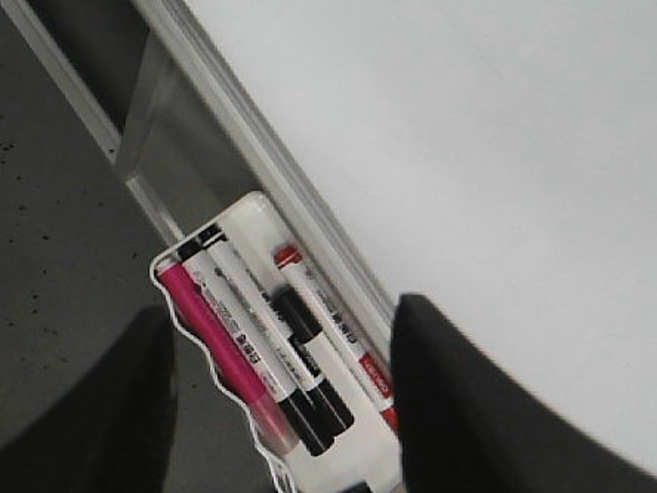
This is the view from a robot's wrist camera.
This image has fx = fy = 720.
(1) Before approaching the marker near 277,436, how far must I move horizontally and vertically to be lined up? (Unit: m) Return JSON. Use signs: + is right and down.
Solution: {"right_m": -0.004, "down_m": 0.228}
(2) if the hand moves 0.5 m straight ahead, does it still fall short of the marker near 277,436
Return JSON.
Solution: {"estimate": false}
